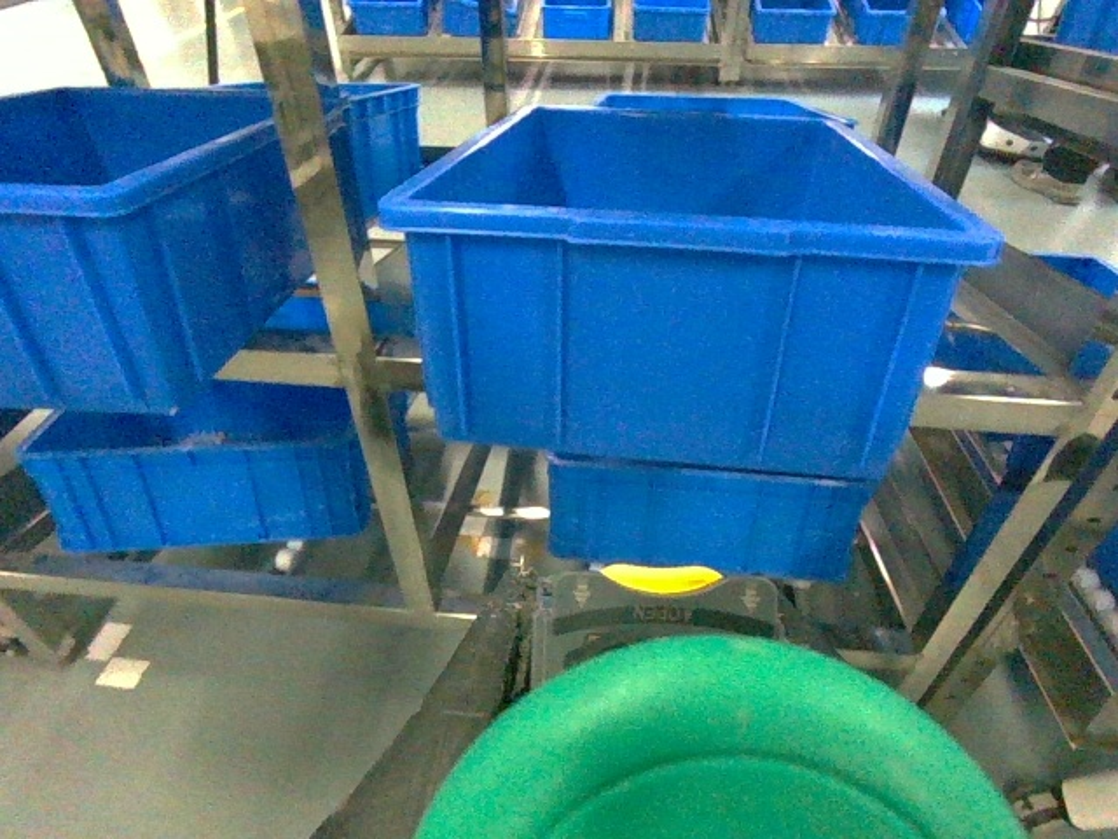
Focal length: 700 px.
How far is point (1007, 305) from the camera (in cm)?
78.6
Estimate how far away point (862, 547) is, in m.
1.128
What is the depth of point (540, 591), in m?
0.098
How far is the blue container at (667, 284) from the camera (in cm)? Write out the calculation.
Physical span ≈ 32.6 cm
Edges: (411, 263), (948, 307)
Span in pixels = √((948 - 411)² + (307 - 263)²) = 539 px
Distance = focal length · physical span / span in pixels = 700 · 32.6 / 539 = 42.3 cm
